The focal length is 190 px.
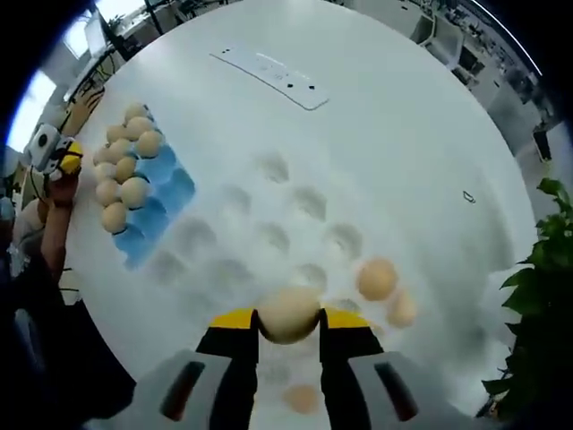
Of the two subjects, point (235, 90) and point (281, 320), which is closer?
point (281, 320)

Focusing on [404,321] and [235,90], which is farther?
[235,90]

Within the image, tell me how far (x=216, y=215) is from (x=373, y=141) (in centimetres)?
17.8

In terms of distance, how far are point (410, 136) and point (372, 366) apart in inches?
9.27

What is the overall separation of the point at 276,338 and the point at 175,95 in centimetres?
31.0

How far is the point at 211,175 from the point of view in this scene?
17.1 centimetres

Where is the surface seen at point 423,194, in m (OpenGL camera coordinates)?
(0.145, 0.030, -0.168)

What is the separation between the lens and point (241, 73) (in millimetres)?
190

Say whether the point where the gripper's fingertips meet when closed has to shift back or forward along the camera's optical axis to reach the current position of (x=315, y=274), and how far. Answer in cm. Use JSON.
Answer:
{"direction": "forward", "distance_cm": 3.1}

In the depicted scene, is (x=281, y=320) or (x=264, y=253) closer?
(x=281, y=320)

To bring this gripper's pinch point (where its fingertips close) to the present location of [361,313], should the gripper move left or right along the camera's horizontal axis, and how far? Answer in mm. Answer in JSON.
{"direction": "right", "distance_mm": 56}

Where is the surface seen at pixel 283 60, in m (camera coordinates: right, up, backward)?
(-0.009, 0.227, -0.193)

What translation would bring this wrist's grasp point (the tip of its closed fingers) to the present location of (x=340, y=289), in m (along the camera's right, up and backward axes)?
(0.034, -0.005, -0.029)

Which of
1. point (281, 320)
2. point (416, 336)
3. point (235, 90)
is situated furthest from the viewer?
point (235, 90)

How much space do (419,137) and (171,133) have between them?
30.9 centimetres

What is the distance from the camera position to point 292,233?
16.4 cm

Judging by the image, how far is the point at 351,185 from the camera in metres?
0.169

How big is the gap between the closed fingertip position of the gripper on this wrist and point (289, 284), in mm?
33

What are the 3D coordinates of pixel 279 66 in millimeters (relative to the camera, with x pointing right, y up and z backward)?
(-14, 210, -191)

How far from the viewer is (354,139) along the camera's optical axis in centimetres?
17.5

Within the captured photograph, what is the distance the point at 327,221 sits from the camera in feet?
0.540

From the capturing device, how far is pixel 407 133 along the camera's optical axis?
180 millimetres

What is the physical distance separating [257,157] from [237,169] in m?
0.022

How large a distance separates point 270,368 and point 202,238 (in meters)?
0.147

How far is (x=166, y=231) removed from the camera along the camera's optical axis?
0.165 meters

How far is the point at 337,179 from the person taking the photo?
0.169m

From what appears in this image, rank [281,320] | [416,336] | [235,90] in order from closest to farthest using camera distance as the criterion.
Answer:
[281,320] < [416,336] < [235,90]
